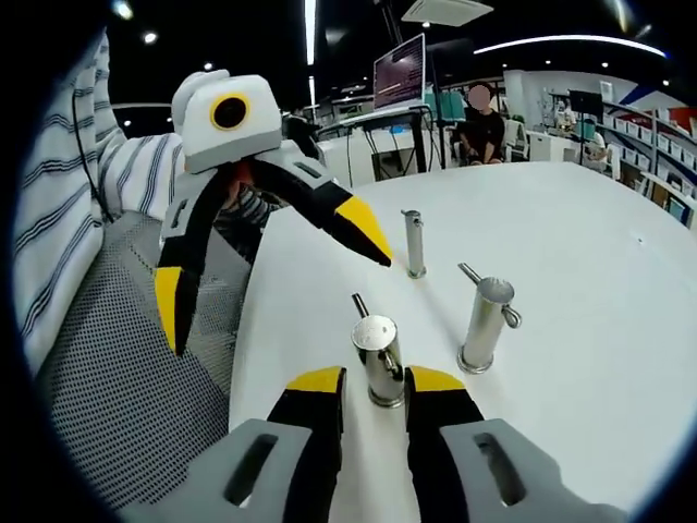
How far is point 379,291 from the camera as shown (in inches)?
8.22

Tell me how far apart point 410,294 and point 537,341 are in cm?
11.6

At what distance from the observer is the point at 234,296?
246 millimetres

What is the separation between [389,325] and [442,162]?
6.448 feet

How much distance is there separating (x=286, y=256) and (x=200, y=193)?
0.18 metres

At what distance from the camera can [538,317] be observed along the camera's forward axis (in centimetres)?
14.4

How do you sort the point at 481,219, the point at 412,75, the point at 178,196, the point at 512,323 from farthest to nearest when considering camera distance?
the point at 412,75, the point at 481,219, the point at 178,196, the point at 512,323

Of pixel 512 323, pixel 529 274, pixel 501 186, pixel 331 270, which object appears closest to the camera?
pixel 512 323

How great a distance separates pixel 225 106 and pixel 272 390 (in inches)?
7.65

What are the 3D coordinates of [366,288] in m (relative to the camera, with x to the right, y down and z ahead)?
(0.003, 0.020, 0.216)

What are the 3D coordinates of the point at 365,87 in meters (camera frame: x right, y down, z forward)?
(0.041, -3.965, 4.012)

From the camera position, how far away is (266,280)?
258 millimetres

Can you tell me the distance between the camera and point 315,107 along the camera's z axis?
4147 mm

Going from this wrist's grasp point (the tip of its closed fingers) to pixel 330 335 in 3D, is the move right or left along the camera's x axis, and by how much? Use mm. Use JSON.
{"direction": "left", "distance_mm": 30}

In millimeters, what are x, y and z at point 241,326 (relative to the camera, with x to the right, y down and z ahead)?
(-119, 58, 198)

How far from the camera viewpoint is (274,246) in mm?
331

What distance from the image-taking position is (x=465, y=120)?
1.36 metres

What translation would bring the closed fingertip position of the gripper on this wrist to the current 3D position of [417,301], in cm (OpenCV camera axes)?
(4.1, -3.3, 6.4)

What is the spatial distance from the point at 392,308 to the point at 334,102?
5.42 meters

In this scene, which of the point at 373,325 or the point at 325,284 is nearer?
the point at 373,325

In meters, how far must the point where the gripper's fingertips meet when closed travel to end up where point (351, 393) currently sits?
0.02

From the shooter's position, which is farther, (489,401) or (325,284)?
(325,284)

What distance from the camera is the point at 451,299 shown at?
0.604ft

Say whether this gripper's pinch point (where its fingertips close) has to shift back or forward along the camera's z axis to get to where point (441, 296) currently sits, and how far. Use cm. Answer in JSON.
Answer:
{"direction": "forward", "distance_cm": 6.3}

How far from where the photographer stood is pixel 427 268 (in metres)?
0.22

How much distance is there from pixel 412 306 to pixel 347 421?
4.11 inches

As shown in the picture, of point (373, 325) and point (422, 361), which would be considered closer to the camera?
point (373, 325)
